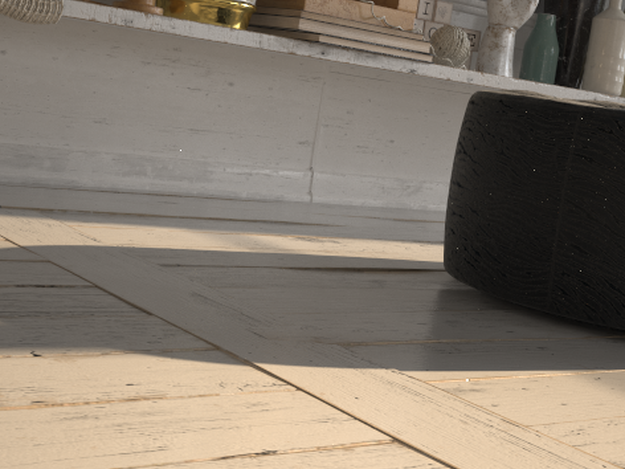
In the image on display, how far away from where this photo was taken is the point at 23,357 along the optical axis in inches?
47.2

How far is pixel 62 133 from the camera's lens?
8.59 ft

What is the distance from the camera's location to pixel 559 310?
5.71ft

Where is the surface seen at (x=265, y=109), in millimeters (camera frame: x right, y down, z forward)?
(-115, -309, 2901)

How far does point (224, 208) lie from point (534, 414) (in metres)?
1.44

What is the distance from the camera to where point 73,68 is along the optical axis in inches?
102

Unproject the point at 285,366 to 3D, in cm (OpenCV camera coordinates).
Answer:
(-3, 14, 128)

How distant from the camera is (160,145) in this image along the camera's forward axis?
276 cm

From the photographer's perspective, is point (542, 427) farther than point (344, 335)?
No

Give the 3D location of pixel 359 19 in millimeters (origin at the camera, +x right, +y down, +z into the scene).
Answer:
(108, -498, 2690)

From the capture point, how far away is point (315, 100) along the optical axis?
2.98 m

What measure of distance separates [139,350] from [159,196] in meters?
1.41

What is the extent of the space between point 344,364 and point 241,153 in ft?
5.28

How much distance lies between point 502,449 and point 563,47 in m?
2.36

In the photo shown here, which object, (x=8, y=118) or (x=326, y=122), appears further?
(x=326, y=122)

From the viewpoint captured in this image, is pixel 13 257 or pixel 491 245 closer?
pixel 13 257

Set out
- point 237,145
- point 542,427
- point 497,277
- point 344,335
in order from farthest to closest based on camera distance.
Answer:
point 237,145, point 497,277, point 344,335, point 542,427

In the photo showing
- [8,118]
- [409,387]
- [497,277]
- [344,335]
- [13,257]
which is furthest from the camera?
[8,118]

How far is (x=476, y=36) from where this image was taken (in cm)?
310

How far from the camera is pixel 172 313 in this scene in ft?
4.85

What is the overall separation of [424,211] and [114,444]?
227 centimetres

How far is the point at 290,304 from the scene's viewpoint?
64.7 inches

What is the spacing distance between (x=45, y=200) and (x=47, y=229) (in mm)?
325
